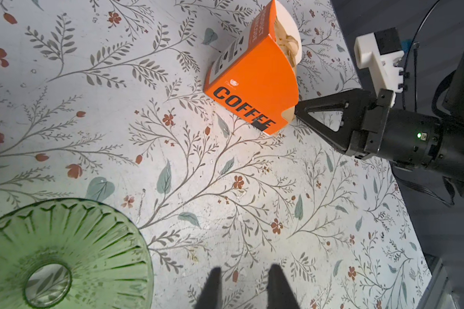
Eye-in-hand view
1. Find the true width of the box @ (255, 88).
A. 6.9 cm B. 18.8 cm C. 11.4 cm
C
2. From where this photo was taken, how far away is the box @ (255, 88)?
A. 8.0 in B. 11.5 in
B
